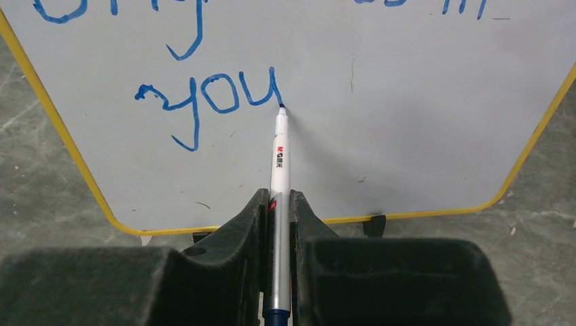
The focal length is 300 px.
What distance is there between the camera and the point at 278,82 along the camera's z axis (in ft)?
0.608

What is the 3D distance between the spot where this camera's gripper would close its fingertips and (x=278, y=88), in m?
0.076

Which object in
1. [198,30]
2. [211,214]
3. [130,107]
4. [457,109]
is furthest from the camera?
[211,214]

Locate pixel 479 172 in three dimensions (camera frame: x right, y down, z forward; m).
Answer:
(0.157, 0.009, 0.248)

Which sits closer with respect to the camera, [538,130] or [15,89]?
[538,130]

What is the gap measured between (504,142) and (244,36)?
213 mm

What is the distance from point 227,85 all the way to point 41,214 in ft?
0.801

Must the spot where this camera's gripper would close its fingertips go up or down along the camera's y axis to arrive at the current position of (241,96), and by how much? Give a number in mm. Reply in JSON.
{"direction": "up", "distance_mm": 60}

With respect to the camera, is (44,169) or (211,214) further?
(44,169)

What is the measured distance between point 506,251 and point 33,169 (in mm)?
487

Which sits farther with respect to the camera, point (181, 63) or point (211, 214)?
point (211, 214)

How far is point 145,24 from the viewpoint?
15.8 centimetres

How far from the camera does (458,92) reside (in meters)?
0.200

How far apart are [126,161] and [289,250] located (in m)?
0.155

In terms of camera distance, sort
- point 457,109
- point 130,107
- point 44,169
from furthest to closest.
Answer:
point 44,169 > point 457,109 > point 130,107

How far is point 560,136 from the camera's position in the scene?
0.338 metres

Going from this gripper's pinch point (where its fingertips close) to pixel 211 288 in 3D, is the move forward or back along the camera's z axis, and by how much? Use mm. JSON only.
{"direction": "back", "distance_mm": 98}

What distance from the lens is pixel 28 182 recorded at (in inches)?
11.27

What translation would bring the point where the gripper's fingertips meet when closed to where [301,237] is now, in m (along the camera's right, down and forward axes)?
(0.008, 0.004, -0.062)

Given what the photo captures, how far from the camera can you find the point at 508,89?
0.202m

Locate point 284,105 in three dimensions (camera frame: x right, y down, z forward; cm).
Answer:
(-0.6, -3.7, 19.5)

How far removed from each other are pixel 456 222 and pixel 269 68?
25.5 cm

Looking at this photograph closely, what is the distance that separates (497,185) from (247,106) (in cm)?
22.9

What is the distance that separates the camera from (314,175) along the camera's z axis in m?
0.234

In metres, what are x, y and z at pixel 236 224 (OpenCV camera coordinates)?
(-0.020, 0.022, 0.102)

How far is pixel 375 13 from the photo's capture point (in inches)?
6.51

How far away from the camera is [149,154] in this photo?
0.209m
